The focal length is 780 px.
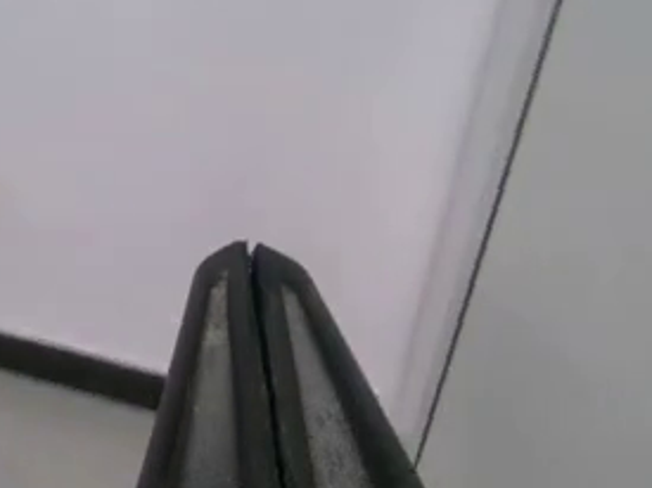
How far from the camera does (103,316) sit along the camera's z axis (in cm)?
101.8

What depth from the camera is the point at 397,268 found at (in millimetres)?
912

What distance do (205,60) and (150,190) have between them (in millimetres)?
175

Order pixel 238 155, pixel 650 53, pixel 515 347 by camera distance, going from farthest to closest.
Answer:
pixel 238 155 → pixel 515 347 → pixel 650 53

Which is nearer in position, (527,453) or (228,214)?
(527,453)

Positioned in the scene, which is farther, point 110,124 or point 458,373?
point 110,124

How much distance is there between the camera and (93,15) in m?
0.81

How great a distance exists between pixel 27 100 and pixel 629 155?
65.6 centimetres

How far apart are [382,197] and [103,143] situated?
0.33 metres

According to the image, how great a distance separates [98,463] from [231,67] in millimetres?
542

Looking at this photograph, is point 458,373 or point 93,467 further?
point 93,467

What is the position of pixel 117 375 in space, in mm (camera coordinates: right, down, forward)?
(-298, 186, 1051)

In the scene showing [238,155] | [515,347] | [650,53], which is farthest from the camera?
[238,155]

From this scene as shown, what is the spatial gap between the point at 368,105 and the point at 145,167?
0.27 meters

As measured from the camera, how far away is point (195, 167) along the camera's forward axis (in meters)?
0.89

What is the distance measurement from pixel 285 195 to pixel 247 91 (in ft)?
0.41

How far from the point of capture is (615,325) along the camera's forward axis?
0.57 meters

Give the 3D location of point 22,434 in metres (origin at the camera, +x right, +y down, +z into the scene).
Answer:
(-0.419, 0.263, 0.994)

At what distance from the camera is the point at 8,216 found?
95.7 centimetres

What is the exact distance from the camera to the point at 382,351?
3.185ft

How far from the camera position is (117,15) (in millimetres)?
812

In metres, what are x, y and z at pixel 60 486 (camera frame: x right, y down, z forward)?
(-0.346, 0.316, 0.940)

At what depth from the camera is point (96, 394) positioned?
106.5cm
